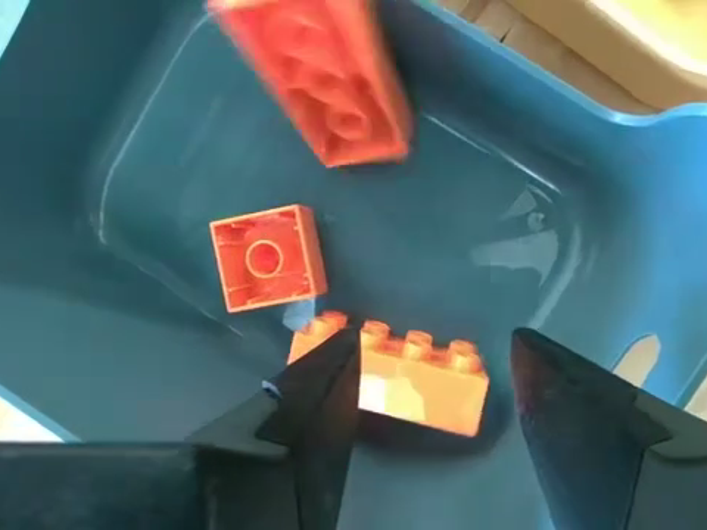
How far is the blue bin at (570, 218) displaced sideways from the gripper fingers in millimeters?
right 52 mm

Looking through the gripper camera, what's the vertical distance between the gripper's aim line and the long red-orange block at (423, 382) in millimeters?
down 30 mm

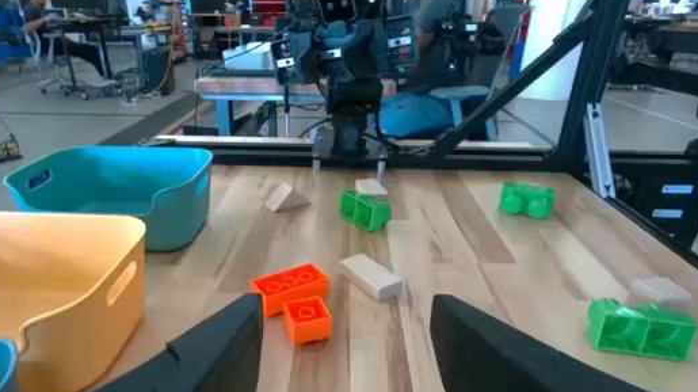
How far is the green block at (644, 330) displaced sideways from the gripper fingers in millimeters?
right 240 mm

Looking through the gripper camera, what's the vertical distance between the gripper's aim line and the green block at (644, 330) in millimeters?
down 122 mm

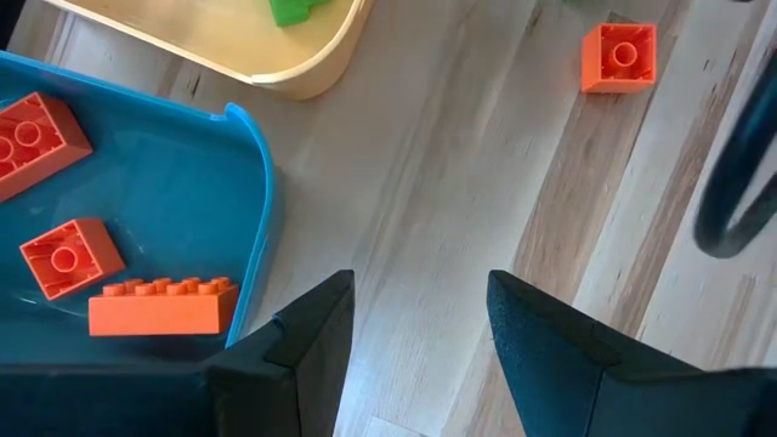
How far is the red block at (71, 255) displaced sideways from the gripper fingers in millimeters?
left 181 mm

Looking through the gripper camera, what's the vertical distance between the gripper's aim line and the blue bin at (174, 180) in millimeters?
up 1 mm

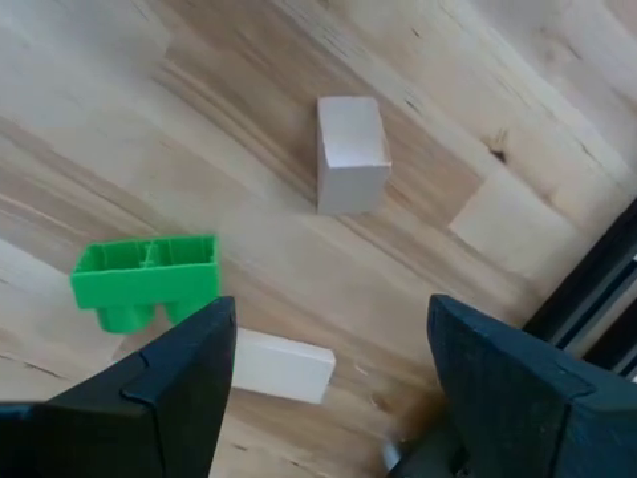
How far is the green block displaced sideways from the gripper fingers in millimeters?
left 80 mm

